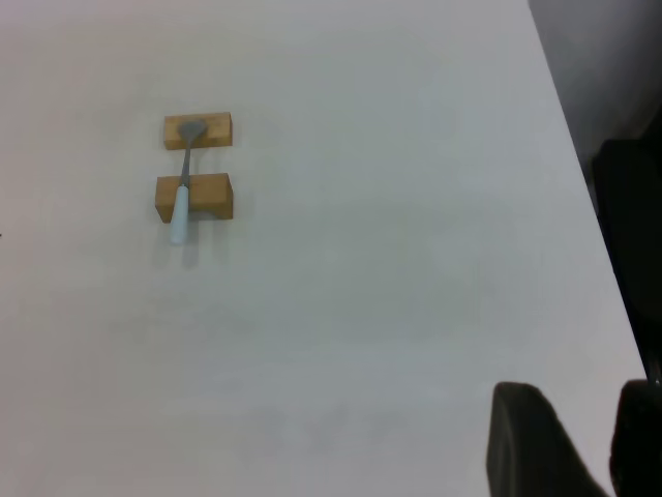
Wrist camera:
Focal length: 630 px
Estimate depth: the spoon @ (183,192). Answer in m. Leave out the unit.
0.527

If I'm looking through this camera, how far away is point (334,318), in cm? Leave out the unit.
50.9

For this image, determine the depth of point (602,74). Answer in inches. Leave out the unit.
37.4

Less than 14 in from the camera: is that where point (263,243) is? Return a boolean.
False

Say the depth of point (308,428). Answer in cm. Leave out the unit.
46.6

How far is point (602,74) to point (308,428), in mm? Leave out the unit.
759

